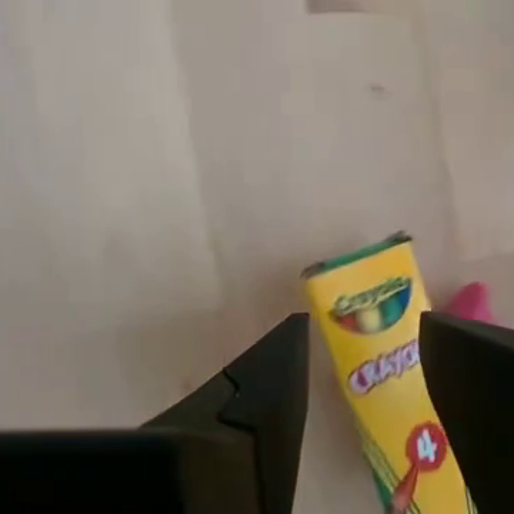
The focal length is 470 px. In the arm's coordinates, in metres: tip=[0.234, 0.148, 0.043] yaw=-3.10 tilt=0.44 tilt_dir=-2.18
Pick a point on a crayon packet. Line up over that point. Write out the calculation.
Crayon packet: at (380, 356)
Going straight down, the gripper lands at: (334, 317)
Error right in the image ≈ 0.015 m
Error up in the image ≈ -0.012 m
Image right, in the arm's axes = (cos(yaw), sin(yaw)) = (cos(-3.10), sin(-3.10)) = (-0.999, -0.042)
Image up, in the arm's axes = (-sin(yaw), cos(yaw)) = (0.042, -0.999)
Move = error right × image right + error up × image up = 0.015 × (-0.999, -0.042) + (-0.012) × (0.042, -0.999) = (-0.015, 0.011) m
Goal = tip + move = (0.234, 0.148) + (-0.015, 0.011) = (0.219, 0.159) m
Length of the move = √((-0.015)² + 0.011²) = 0.019 m
Lined up already (within 0.02 m)? 0.019 < 0.02, so yes
